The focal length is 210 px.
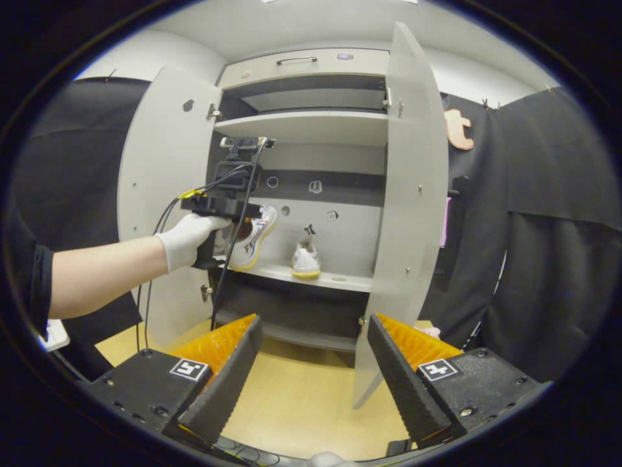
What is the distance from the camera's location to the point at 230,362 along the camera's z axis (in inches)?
3.14

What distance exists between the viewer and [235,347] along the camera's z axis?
0.095 m

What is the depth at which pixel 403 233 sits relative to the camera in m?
0.263

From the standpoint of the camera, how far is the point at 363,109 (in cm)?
62.0

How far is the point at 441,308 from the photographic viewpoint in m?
0.888

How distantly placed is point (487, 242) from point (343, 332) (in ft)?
2.851

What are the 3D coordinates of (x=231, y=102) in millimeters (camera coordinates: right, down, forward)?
(-258, -486, 506)

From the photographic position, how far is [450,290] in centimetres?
86.1

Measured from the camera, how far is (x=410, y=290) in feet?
0.650

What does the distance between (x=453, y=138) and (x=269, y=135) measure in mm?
881

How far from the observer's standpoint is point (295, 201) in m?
0.731

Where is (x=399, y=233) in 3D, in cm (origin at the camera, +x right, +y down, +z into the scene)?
(13.1, -0.1, 28.6)

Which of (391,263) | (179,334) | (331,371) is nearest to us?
(391,263)

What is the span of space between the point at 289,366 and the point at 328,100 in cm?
99.1

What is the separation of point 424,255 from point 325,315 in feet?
1.727

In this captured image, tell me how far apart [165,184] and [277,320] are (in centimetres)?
52.6

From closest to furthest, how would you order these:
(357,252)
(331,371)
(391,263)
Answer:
(391,263), (331,371), (357,252)

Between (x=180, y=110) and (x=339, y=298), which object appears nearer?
(x=180, y=110)

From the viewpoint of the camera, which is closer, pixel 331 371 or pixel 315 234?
pixel 331 371

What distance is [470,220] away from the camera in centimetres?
78.6

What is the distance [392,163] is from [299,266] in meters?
0.339

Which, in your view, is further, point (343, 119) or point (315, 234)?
point (315, 234)

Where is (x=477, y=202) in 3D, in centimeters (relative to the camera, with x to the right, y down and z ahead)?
(81.0, -18.2, 75.7)
